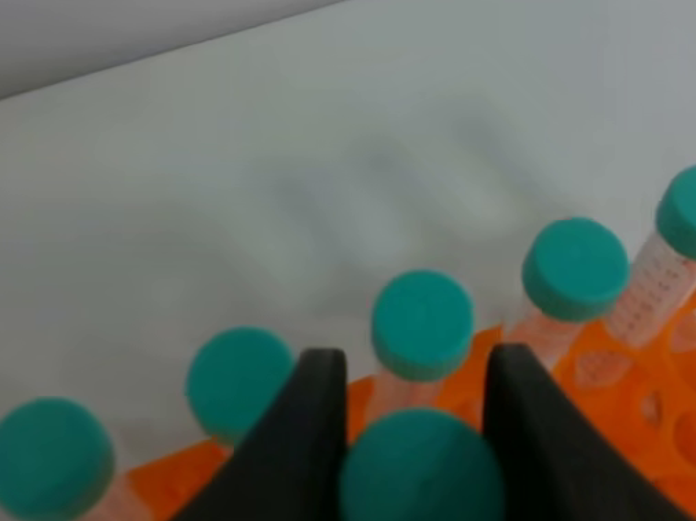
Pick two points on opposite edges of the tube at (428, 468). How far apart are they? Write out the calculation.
Actual size ≈ 1.8 cm
Edges: (343, 468), (497, 468)
Size in the image = 497 - 343 = 154 px
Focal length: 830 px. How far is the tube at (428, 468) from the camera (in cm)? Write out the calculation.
Depth = focal length * actual size / size in the image = 830 * 1.8 / 154 = 9.7 cm
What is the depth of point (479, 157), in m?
0.366
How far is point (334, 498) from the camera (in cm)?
10.2
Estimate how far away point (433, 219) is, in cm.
34.8
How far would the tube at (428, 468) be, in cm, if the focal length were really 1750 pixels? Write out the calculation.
Depth = focal length * actual size / size in the image = 1750 * 1.8 / 154 = 20.5 cm
